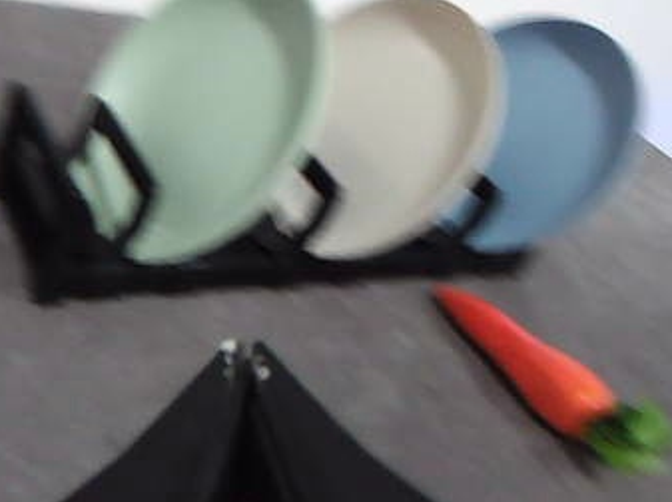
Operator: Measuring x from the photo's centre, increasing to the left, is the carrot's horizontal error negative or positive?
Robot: negative
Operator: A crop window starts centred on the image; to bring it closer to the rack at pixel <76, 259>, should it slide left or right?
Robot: left
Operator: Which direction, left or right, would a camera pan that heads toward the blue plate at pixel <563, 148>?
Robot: right
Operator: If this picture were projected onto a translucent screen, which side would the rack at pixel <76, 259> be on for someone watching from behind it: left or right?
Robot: right
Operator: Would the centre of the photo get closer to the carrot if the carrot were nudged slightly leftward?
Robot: yes
